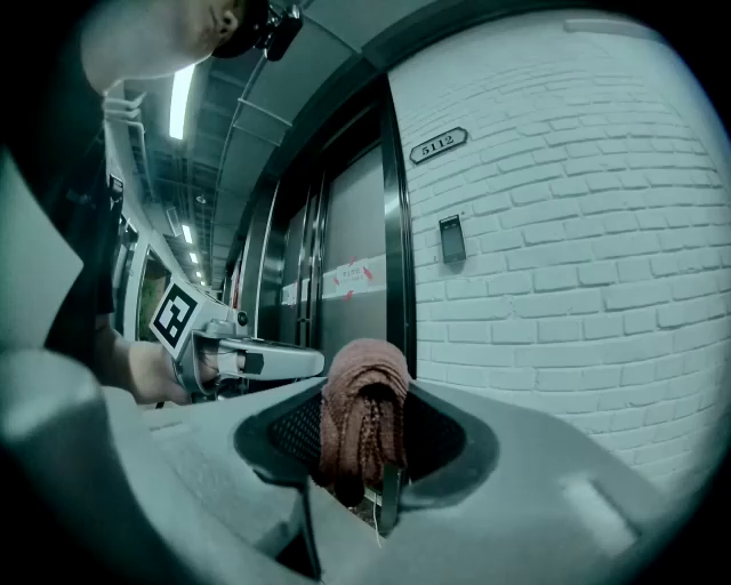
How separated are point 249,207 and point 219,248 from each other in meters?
2.531

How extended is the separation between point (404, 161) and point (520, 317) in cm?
78.5

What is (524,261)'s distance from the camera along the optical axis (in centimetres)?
36.9

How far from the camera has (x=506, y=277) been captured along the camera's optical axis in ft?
1.316

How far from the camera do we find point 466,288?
1.561ft

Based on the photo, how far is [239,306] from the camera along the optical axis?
6.255 feet

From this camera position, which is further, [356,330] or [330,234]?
[330,234]

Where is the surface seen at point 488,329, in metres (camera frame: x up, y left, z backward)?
(-0.106, -0.337, -0.420)

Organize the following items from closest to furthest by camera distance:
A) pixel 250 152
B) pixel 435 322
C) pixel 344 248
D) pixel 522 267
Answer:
pixel 522 267 → pixel 435 322 → pixel 344 248 → pixel 250 152

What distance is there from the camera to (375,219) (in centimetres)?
102.1

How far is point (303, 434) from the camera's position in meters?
0.064

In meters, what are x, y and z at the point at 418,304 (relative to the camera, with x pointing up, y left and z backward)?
(-0.044, -0.175, -0.578)

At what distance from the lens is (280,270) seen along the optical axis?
2.053 m

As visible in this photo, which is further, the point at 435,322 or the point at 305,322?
the point at 305,322

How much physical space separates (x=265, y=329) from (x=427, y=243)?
2.007 m

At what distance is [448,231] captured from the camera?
50.6cm

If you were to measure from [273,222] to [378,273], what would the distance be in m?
1.972

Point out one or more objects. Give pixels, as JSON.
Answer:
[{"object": "brown cloth", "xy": [363, 395]}]
